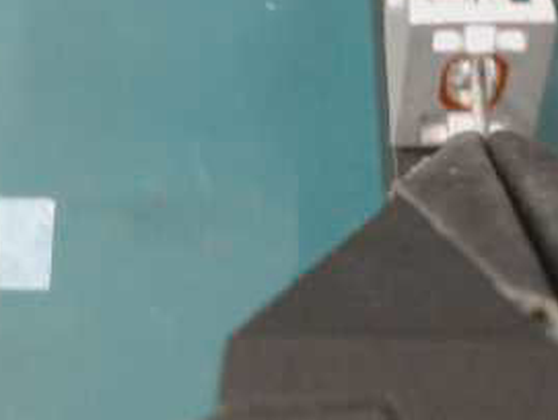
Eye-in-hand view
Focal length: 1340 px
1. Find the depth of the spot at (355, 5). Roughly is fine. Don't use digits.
twenty-five centimetres
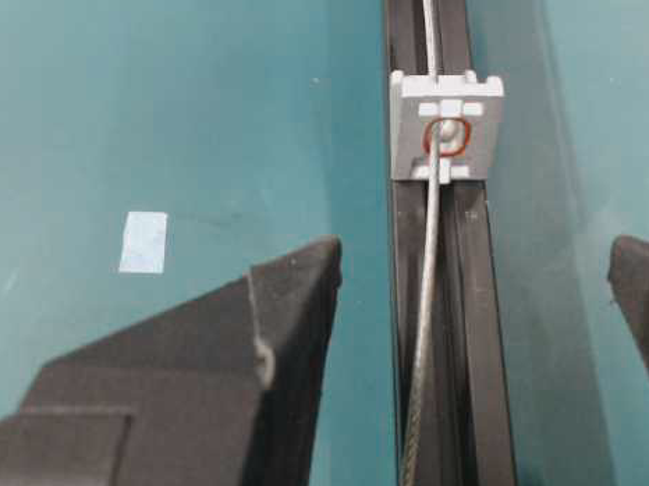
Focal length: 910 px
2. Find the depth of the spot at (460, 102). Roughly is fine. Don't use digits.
seventeen centimetres
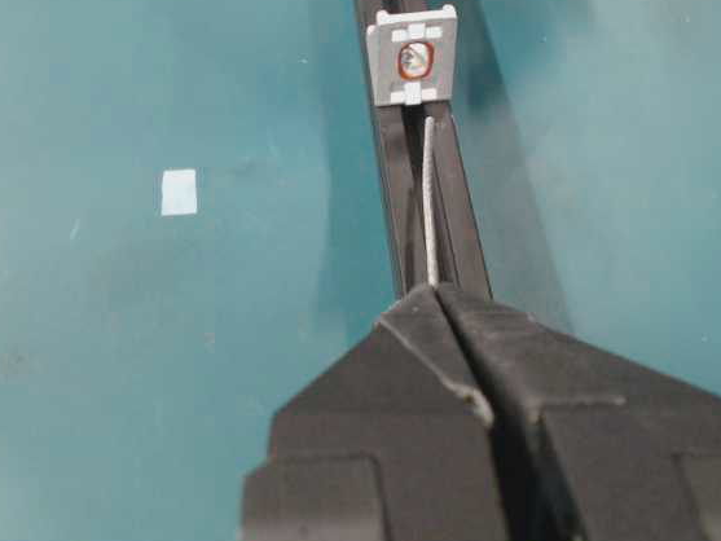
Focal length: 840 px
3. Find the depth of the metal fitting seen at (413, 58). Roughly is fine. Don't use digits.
twenty-one centimetres
